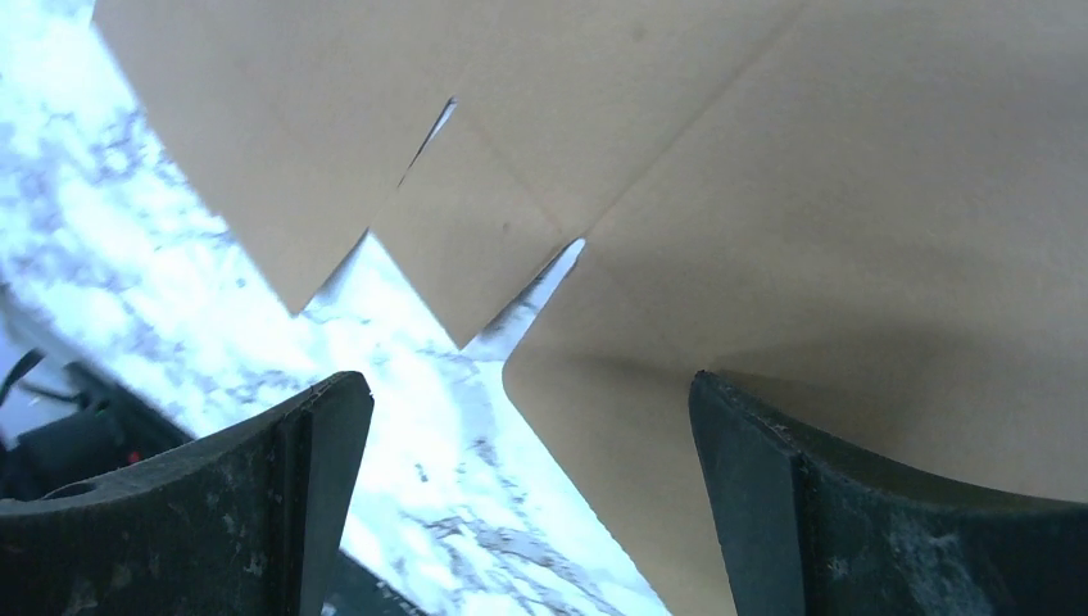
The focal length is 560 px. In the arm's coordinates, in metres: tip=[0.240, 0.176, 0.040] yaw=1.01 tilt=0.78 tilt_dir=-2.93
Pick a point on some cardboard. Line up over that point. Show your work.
Cardboard: at (806, 161)
Where the gripper would land: (582, 347)
Gap right in the picture ≈ 0.057 m
Gap up in the picture ≈ 0.058 m
Picture right, in the arm's axes = (cos(yaw), sin(yaw)) = (cos(1.01), sin(1.01)) = (0.532, 0.847)
Picture up, in the arm's axes = (-sin(yaw), cos(yaw)) = (-0.847, 0.532)
Move = gap right * picture right + gap up * picture up = 0.057 * (0.532, 0.847) + 0.058 * (-0.847, 0.532) = (-0.019, 0.079) m
New position = tip + move = (0.240, 0.176) + (-0.019, 0.079) = (0.221, 0.255) m
Length of the move = sqrt((-0.019)^2 + 0.079^2) = 0.081 m
Lined up before the move (within 0.02 m)? 0.081 >= 0.02, so no
